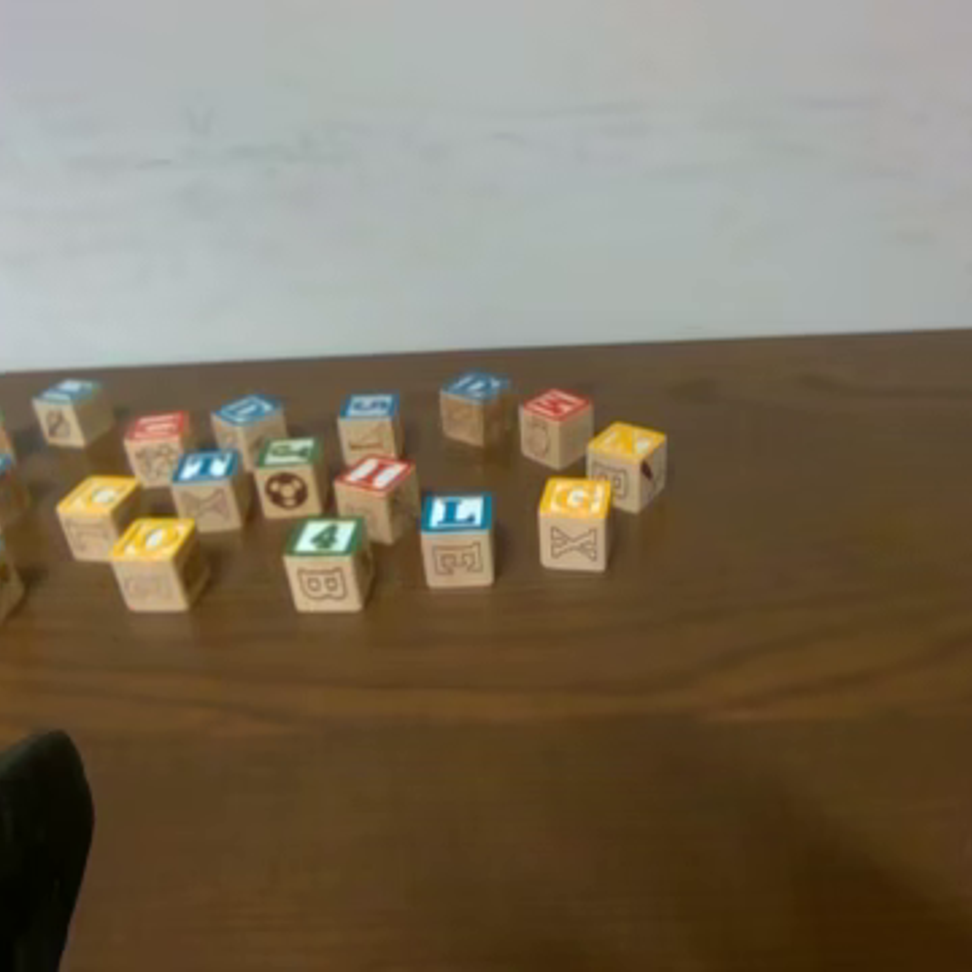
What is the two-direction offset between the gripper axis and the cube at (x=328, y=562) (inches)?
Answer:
The sideways and vertical offset from the gripper's axis to the cube at (x=328, y=562) is 3.2 inches to the left and 4.5 inches down.
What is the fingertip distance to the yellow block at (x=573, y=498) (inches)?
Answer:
About 11.9 inches from the yellow block at (x=573, y=498).
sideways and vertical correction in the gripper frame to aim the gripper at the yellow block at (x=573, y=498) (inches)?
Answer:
Go 1.0 inches to the right and 3.9 inches down.
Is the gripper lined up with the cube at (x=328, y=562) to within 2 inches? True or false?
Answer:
False.
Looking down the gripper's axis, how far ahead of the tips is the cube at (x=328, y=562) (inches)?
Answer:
Approx. 9.9 inches.
